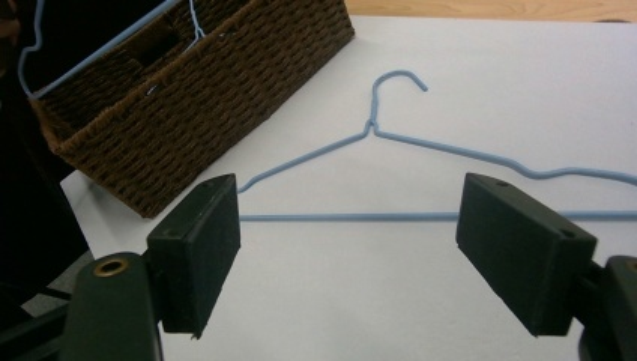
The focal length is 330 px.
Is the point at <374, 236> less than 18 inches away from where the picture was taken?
yes
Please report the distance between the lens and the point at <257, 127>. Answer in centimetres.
41.7 centimetres or so.
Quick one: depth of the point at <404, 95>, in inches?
Maybe 13.9 inches.
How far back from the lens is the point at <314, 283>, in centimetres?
Roughly 25.4 centimetres from the viewpoint.
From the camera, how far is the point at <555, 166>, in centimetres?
Maybe 24.2 centimetres.
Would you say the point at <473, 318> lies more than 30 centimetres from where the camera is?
no
